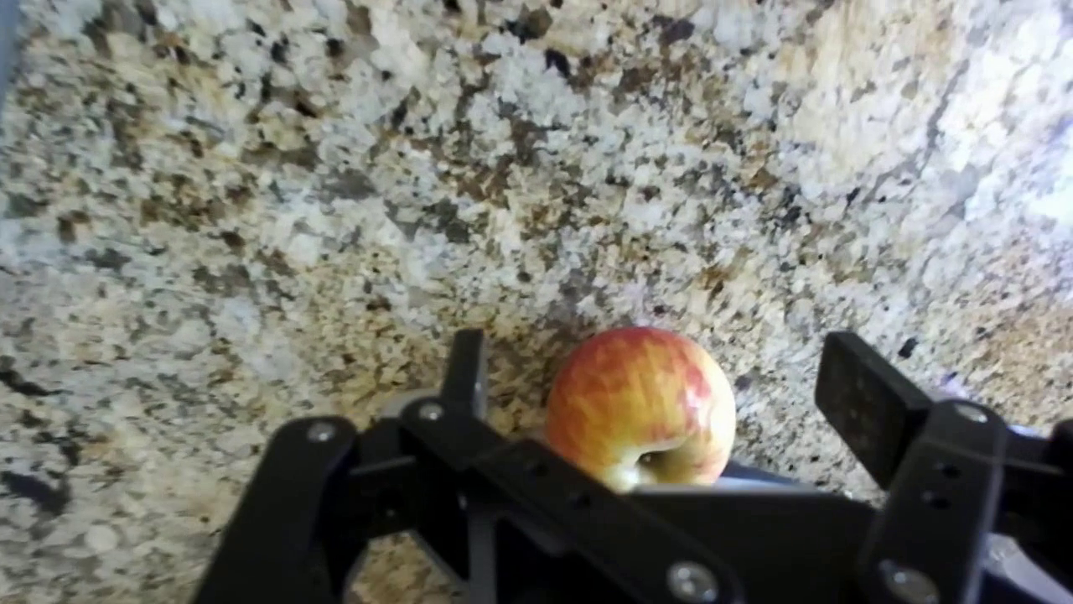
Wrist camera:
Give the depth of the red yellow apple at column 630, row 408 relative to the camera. Around 239 mm.
